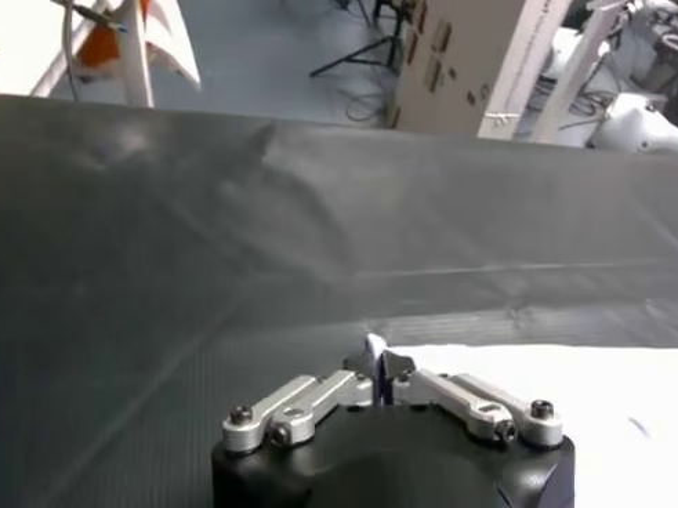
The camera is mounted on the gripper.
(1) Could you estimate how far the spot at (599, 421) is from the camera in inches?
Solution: 8.6 inches
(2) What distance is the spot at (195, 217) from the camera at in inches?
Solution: 10.9 inches
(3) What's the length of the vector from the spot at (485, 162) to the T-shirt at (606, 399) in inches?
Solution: 8.0 inches
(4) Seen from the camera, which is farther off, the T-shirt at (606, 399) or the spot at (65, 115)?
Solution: the spot at (65, 115)
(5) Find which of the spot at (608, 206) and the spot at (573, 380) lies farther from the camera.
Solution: the spot at (608, 206)
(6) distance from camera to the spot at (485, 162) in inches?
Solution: 14.3 inches
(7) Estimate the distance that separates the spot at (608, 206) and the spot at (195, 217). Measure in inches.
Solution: 12.1 inches
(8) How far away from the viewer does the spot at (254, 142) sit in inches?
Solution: 13.2 inches
